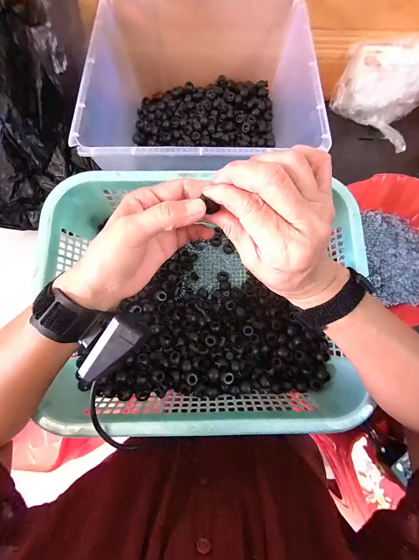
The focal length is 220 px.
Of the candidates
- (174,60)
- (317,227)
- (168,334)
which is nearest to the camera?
(317,227)

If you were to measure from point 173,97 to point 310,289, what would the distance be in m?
0.459

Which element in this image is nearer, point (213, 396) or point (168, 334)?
point (213, 396)

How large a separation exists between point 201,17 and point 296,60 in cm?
17.4

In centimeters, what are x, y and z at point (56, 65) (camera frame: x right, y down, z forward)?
(-22.5, -31.4, 32.8)

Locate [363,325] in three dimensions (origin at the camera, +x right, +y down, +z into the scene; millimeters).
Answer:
(136, 40, 197)

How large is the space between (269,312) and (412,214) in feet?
0.973

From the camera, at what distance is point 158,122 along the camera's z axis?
1.363 feet

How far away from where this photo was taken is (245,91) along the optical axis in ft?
1.383

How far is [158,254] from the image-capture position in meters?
0.219

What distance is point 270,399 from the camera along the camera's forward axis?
27.4 centimetres

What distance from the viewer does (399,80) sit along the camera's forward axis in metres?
0.390

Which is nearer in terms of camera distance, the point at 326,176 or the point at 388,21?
the point at 326,176

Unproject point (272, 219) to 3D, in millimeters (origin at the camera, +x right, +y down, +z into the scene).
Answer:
(40, -39, 143)

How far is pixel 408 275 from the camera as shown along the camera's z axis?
13.11 inches

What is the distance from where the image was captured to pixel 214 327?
12.44 inches

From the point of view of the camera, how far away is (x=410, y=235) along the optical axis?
1.201 ft

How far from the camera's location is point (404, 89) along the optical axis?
39.7cm

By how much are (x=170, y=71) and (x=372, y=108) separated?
39.1 centimetres

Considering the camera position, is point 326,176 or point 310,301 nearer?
point 326,176

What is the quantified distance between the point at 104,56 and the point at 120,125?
0.271 feet

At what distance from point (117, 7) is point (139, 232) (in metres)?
0.432

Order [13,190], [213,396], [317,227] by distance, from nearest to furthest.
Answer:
[317,227]
[213,396]
[13,190]
